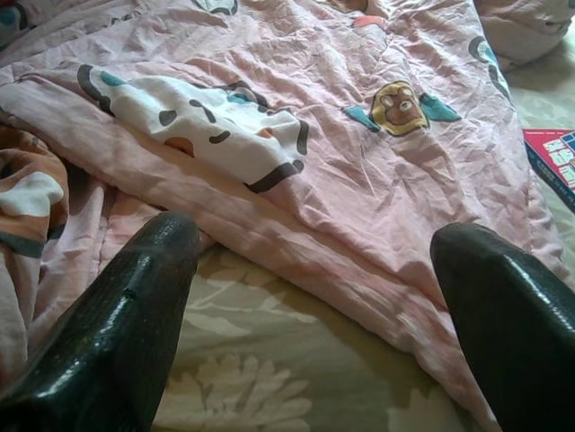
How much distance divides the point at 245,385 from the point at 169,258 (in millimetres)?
203

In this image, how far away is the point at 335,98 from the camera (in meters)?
0.413

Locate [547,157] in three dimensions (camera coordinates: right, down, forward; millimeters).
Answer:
(294, -68, 406)

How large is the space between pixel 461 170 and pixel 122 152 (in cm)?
30.8

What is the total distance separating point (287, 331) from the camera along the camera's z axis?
260 millimetres

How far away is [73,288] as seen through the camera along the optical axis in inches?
9.23

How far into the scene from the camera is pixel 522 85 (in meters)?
0.556

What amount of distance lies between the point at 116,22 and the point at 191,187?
42.2 centimetres

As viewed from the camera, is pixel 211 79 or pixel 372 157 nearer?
pixel 372 157

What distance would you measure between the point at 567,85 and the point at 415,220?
1.522ft

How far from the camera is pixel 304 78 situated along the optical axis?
1.449 ft

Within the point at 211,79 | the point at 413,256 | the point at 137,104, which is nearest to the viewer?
the point at 413,256

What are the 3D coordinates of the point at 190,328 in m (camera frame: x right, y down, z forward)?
(-0.069, 0.079, 0.258)

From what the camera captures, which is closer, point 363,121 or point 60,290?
point 60,290

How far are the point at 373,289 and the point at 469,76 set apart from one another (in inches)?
12.89

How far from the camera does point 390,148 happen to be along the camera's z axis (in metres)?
0.369

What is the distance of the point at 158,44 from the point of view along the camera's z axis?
490 millimetres

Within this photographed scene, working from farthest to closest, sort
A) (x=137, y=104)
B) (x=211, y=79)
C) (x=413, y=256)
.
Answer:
(x=211, y=79) > (x=137, y=104) > (x=413, y=256)

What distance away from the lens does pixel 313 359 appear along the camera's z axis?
0.832ft

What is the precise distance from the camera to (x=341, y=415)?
248 millimetres

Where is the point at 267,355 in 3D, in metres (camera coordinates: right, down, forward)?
(-0.015, 0.097, 0.254)

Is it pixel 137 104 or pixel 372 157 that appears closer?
pixel 137 104

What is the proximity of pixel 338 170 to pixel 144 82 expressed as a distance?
7.86 inches
